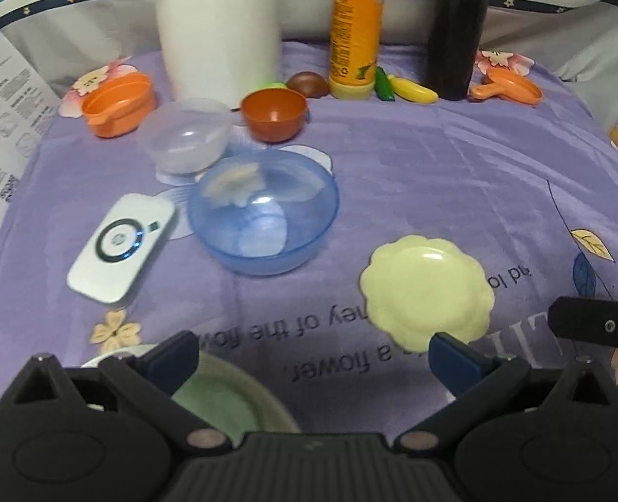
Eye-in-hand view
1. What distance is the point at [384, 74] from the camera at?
415 millimetres
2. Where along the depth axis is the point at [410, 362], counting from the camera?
218 millimetres
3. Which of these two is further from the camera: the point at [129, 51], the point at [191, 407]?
the point at [129, 51]
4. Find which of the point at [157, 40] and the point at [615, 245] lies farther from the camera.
the point at [157, 40]
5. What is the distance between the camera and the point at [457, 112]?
385 millimetres
